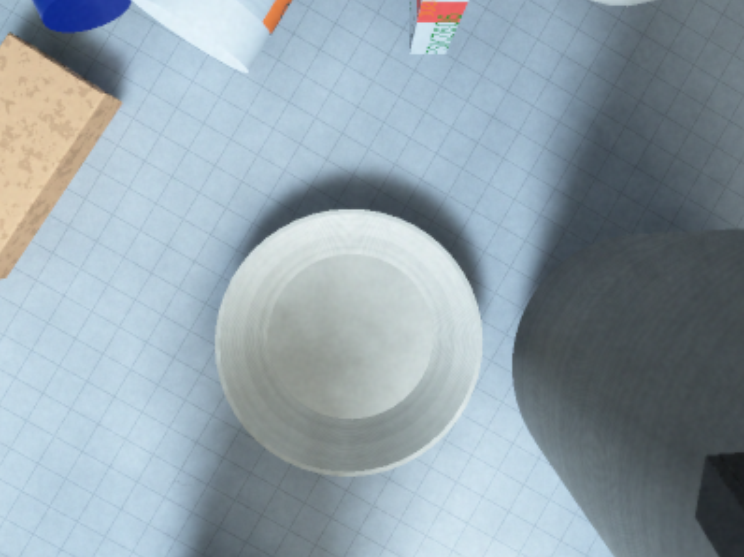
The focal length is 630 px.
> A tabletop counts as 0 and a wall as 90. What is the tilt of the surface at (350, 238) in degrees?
approximately 40°
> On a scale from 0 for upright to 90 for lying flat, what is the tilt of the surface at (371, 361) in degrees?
approximately 90°
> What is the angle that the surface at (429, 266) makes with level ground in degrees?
approximately 40°
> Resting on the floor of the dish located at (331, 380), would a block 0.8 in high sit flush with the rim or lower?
no
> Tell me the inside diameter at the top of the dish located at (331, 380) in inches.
approximately 3.6 in
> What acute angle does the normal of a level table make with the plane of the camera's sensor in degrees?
approximately 86°
